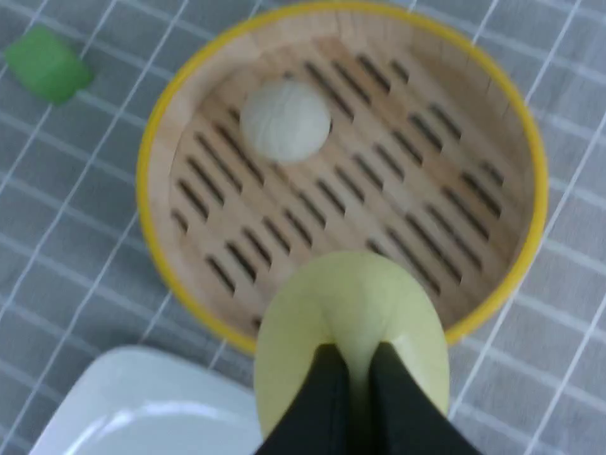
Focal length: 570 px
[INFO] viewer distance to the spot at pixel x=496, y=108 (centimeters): 31.0
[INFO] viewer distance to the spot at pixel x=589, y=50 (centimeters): 36.5
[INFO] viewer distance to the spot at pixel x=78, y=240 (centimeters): 39.7
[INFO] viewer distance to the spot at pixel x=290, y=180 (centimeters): 35.0
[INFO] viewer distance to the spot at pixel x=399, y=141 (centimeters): 34.3
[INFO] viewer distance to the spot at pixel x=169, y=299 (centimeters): 37.8
